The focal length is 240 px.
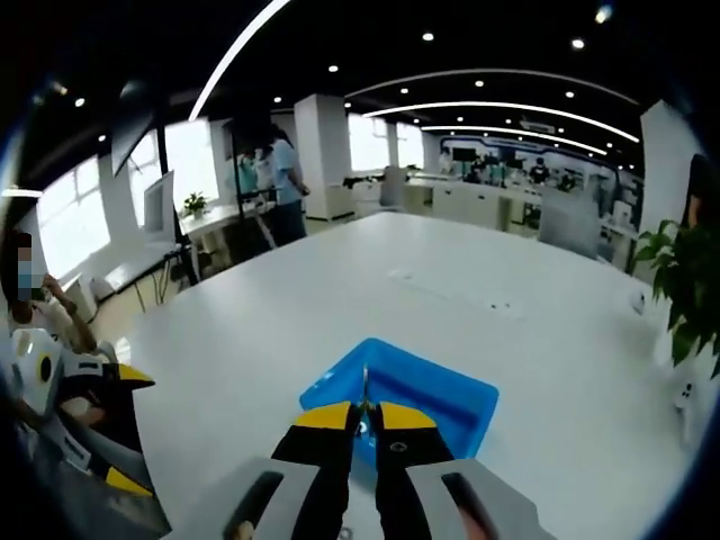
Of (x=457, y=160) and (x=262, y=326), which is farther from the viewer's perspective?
(x=457, y=160)

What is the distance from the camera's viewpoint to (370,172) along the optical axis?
457.8 centimetres

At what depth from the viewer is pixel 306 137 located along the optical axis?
326.3 centimetres

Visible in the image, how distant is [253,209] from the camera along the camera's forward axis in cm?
187.4

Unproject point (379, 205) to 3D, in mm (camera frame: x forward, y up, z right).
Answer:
(2258, 804, 165)

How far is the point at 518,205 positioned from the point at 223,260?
14.164 feet

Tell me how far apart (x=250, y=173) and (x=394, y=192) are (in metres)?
1.24

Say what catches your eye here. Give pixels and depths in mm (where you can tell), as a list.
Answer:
- potted plant [681,281]
- container [405,394]: 262 mm
- tweezers [363,388]

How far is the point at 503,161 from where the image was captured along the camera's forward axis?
11.765ft

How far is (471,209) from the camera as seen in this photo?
2210 mm

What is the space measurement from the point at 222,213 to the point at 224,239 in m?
0.34

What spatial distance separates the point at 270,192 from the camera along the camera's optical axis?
1915mm

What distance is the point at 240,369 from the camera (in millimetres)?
312

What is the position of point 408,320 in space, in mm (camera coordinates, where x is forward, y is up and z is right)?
(398, -57, 78)

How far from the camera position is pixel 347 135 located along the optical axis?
354.5 centimetres

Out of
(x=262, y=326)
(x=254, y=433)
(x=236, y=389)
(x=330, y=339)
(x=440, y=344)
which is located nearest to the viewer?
(x=254, y=433)

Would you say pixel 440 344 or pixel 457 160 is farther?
pixel 457 160

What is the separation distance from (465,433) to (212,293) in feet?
2.04
